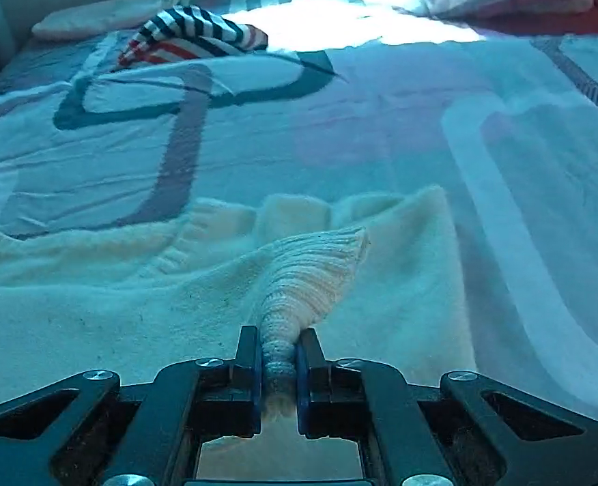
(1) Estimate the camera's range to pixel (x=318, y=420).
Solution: 92 mm
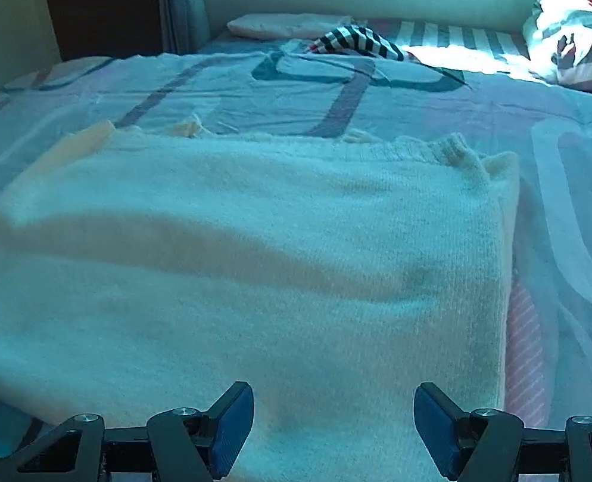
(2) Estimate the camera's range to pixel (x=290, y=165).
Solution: 315 mm
